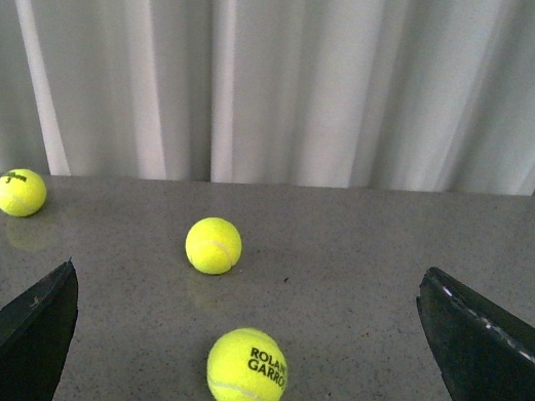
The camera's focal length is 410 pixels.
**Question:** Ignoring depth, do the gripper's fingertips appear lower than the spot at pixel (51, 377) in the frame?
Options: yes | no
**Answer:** no

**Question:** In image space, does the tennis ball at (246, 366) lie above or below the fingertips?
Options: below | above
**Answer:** below

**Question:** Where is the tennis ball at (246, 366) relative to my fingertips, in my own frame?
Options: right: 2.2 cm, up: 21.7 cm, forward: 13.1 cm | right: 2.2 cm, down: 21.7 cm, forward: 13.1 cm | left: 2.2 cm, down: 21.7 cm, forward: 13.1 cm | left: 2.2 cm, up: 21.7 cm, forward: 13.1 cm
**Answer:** right: 2.2 cm, down: 21.7 cm, forward: 13.1 cm

